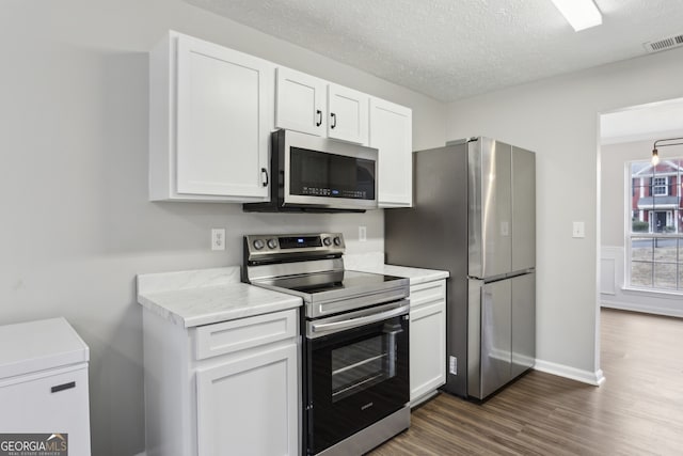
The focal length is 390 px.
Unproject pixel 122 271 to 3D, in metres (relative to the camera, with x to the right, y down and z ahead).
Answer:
(-1.10, 0.22, 1.96)

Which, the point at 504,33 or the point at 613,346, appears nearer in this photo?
the point at 504,33

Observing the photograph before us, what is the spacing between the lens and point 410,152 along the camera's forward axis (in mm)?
3016

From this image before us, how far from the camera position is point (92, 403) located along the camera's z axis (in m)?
1.89

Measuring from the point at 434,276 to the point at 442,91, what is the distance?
1891mm

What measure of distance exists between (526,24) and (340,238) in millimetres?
1827

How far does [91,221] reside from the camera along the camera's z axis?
1.88m

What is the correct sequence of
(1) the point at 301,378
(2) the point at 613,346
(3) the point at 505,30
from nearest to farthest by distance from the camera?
(1) the point at 301,378, (3) the point at 505,30, (2) the point at 613,346

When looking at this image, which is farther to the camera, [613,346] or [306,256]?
[613,346]

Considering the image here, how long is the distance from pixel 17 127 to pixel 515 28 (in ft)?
9.03

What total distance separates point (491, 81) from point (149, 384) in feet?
11.2

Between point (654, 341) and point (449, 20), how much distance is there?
4.04 m

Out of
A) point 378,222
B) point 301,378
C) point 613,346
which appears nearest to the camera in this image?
point 301,378

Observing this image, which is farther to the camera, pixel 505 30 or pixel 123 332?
pixel 505 30

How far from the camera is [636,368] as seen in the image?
3402mm

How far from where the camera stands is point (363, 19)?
7.77 ft

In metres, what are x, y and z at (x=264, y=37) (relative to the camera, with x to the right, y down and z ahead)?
(-0.50, -1.24, 2.55)

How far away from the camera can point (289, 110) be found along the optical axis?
2203 mm

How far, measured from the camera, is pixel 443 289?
9.43 feet

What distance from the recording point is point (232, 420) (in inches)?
66.1

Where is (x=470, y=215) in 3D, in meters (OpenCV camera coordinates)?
(0.92, -0.09, 2.79)

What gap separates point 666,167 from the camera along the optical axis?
542 cm

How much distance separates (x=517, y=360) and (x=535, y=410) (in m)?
0.52
